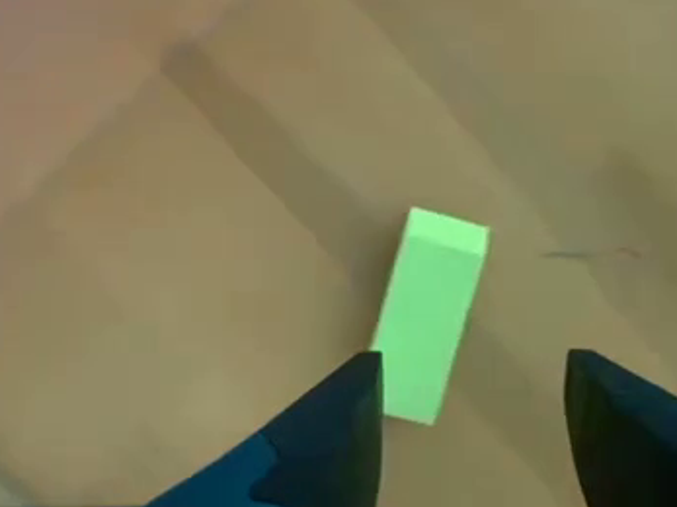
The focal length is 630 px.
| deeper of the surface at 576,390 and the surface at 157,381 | the surface at 157,381 |
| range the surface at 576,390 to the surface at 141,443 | 11cm |
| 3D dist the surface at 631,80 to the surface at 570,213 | 3cm |
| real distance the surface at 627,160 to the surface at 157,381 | 13cm |
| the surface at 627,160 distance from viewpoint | 15cm |
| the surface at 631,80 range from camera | 15cm |
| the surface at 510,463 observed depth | 16cm |
